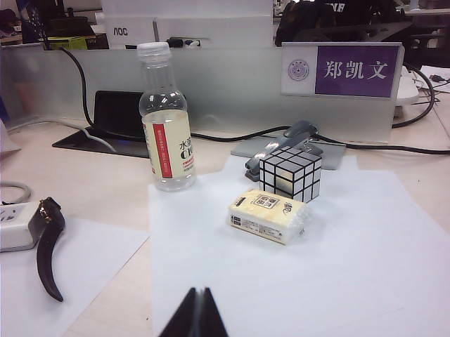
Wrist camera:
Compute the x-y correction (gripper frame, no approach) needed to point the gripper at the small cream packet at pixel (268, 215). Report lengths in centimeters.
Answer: 4.9 centimeters right; 15.0 centimeters down
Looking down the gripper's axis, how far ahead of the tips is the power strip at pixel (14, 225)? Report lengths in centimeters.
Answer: 20.9 centimeters
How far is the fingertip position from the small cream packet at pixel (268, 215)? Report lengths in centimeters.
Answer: 26.6 centimeters
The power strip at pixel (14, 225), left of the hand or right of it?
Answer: left
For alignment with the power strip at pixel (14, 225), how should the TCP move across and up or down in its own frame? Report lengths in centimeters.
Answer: 23.9 centimeters left; 16.4 centimeters down
